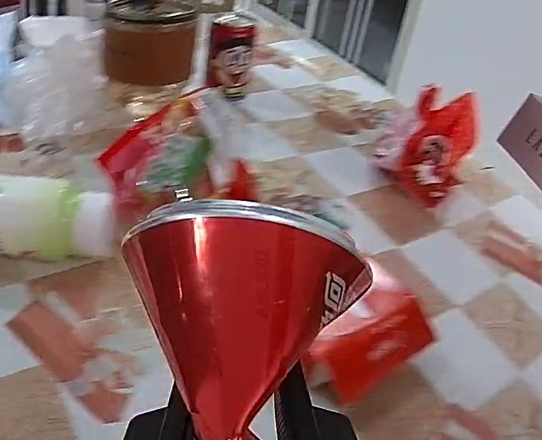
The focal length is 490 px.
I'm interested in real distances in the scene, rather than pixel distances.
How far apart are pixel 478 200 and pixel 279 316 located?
0.39 metres

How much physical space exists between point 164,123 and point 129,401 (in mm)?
191

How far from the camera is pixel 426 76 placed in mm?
1681

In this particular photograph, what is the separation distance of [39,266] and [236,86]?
29.8 centimetres

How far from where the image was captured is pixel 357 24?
2.04m

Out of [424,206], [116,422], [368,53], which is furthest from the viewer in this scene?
[368,53]

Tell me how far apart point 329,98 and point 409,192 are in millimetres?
181

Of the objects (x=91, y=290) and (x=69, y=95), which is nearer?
(x=91, y=290)

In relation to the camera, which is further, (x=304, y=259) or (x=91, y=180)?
(x=91, y=180)

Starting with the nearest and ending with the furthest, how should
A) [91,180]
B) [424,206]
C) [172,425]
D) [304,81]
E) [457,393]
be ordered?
[172,425] < [457,393] < [91,180] < [424,206] < [304,81]

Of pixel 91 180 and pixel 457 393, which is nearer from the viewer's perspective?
pixel 457 393

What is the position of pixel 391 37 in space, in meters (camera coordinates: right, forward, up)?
(0.499, 1.886, 0.749)

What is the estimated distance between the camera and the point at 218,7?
8.727 ft

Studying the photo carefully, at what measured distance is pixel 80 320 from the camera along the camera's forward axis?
0.26 meters

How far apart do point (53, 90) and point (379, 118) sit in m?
0.34

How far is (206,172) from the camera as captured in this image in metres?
0.32

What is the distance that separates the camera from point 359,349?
0.24 metres

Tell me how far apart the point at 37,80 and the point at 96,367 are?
0.27 metres

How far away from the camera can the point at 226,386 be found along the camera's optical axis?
8.7 centimetres

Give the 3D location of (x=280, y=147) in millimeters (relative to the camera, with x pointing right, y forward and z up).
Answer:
(9, 450, 66)

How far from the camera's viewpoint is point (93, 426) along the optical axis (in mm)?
214

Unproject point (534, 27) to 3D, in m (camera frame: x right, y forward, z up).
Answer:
(0.790, 1.245, 0.580)

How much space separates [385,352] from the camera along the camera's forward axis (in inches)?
9.89
